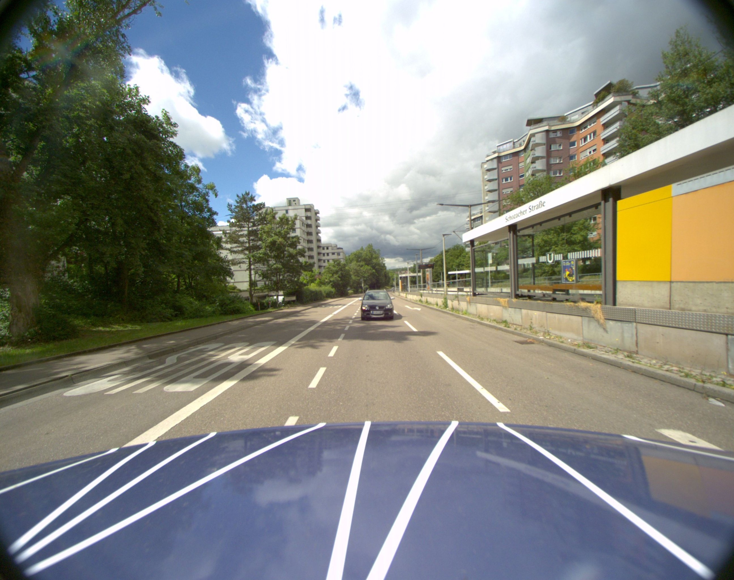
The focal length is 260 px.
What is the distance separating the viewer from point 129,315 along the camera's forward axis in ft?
44.8

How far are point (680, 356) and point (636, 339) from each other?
28.0 inches

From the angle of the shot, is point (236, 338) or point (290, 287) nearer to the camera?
point (236, 338)

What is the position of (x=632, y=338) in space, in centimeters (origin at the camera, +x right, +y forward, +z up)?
(490, 478, -84)

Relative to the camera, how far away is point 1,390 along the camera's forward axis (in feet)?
14.8

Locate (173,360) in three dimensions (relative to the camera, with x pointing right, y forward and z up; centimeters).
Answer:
(-510, 674, -177)

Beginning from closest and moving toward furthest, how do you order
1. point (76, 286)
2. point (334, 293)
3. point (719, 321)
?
point (719, 321) → point (76, 286) → point (334, 293)

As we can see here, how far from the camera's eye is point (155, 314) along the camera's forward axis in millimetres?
14726

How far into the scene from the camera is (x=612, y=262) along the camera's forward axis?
5146 millimetres

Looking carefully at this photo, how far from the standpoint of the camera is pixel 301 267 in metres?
26.4

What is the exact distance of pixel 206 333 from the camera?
10492mm

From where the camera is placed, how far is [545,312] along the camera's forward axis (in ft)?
23.4

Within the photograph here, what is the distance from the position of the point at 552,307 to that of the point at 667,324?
2.95m

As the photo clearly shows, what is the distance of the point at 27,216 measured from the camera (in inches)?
271

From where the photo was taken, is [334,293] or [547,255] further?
[334,293]

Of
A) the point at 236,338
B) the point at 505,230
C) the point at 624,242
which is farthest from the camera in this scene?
the point at 236,338

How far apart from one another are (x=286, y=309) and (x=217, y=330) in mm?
11155

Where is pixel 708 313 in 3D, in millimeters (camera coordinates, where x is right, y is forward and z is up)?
(4917, 3729, -294)

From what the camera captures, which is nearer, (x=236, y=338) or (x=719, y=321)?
(x=719, y=321)

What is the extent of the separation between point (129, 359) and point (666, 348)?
1117 cm

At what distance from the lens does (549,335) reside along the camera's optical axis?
7.01m

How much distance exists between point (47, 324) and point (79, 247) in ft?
8.70

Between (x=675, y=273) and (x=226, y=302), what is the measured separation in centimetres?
2154
